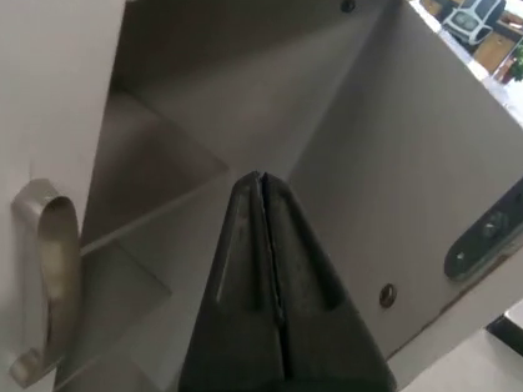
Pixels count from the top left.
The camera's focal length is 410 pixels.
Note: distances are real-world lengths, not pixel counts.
- Euclidean the spot at pixel column 506, row 288–the spot at pixel column 18, row 127: 12 cm
- nearer to lens (the spot at pixel column 408, row 304 / the spot at pixel column 18, row 127): the spot at pixel column 18, row 127
- farther from camera (the spot at pixel column 51, row 88 vs the spot at pixel column 200, row 114): the spot at pixel column 200, row 114
- the spot at pixel column 10, row 225 range from camera: 10 cm
- estimated depth of the spot at pixel column 506, row 288: 11 cm
- lens-to-spot at pixel column 50, row 197 distance: 10 cm
- dist the spot at pixel column 10, row 225 to the spot at pixel column 200, row 114: 34 cm
